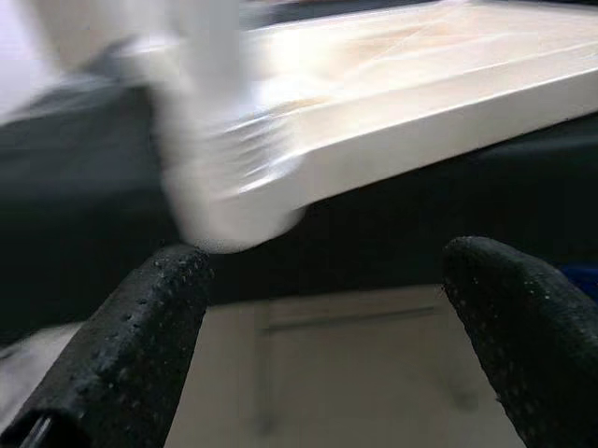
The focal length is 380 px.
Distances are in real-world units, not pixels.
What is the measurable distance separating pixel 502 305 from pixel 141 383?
0.225ft

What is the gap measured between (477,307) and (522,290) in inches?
0.58

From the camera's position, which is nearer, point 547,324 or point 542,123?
point 547,324

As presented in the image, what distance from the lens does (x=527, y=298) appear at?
7.0cm

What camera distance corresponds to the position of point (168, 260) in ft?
0.268

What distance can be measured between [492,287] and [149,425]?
0.071m

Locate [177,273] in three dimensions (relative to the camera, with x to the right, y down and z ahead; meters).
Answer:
(-0.026, 0.011, 0.079)

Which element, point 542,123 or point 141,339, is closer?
point 141,339

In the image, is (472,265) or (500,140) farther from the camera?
(500,140)

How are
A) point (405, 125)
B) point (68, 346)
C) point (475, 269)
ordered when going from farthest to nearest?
point (405, 125) → point (475, 269) → point (68, 346)

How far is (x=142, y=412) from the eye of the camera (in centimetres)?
6.2

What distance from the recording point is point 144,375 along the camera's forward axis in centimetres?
6.3

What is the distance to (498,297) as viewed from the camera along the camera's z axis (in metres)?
0.077

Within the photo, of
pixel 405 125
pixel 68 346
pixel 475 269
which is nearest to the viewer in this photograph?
pixel 68 346

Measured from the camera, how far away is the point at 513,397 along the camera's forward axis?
0.072 meters

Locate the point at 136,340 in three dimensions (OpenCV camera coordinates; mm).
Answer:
(-27, 19, 62)

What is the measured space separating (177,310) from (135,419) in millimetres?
21

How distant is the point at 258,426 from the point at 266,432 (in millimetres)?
24

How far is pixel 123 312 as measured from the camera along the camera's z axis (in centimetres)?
6.5

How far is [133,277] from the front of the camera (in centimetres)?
7.6

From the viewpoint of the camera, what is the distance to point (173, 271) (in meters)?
0.079

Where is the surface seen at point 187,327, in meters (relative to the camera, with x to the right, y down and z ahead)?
(-0.025, 0.022, 0.081)
